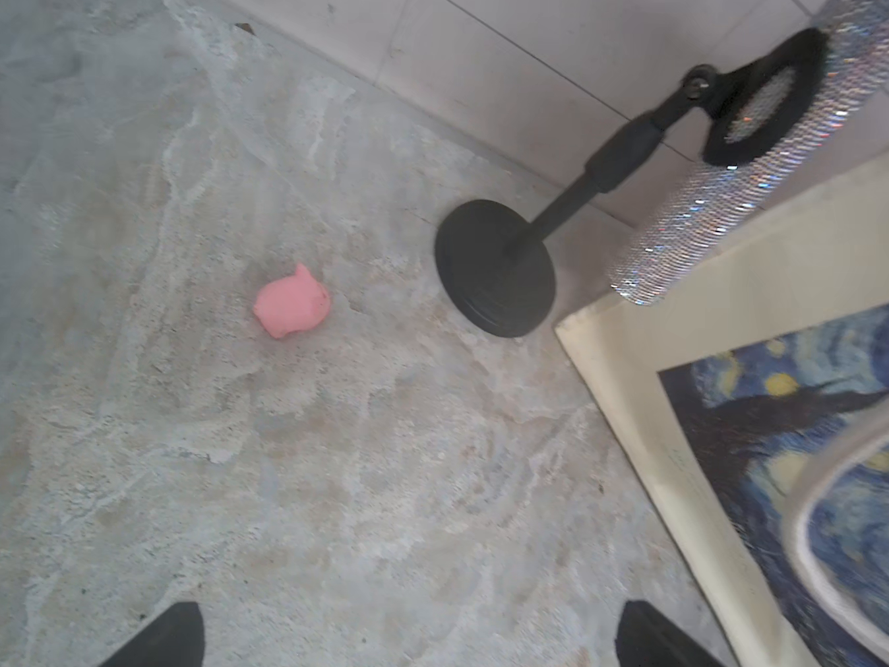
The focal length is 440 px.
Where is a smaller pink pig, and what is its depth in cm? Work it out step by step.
Location: (293, 302)
Edges: (262, 325), (322, 284)
Apparent size = √((322 - 262)² + (325 - 284)²) = 73 px
Real size ≈ 4.1 cm
Distance = focal length · real size / apparent size = 440 · 4.1 / 73 = 24.7 cm
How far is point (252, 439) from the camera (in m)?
0.24
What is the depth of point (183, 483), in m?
0.22
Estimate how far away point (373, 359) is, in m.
0.29
